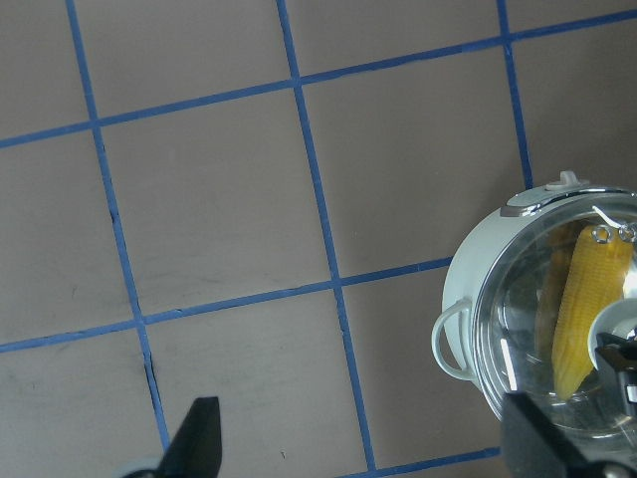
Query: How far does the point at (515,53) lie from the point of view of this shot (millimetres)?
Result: 523
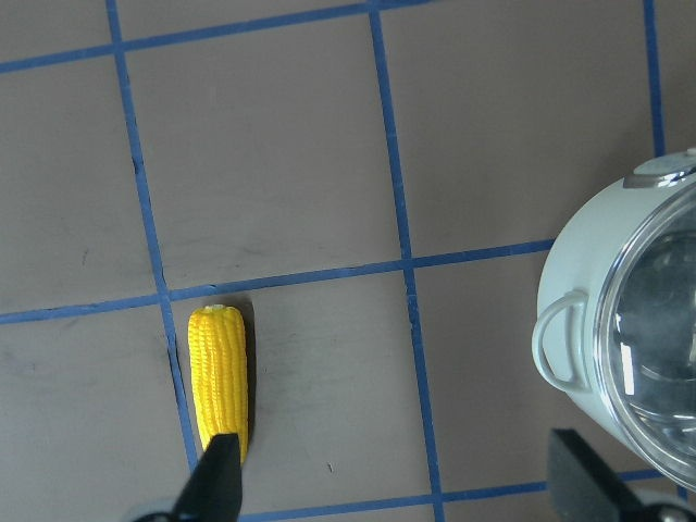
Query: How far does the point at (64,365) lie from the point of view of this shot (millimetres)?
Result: 509
